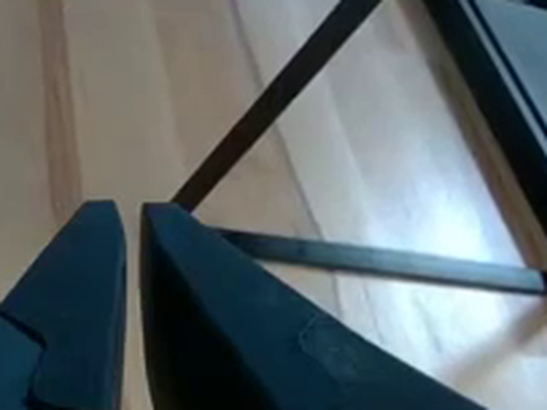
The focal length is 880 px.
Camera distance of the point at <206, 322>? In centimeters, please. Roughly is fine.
About 8 centimeters from the camera.
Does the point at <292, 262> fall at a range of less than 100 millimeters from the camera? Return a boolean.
False
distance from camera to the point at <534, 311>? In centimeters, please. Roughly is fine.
Estimated at 40 centimeters.
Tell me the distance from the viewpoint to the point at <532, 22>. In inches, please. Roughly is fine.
I'd estimate 21 inches.
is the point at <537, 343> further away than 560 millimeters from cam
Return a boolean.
False
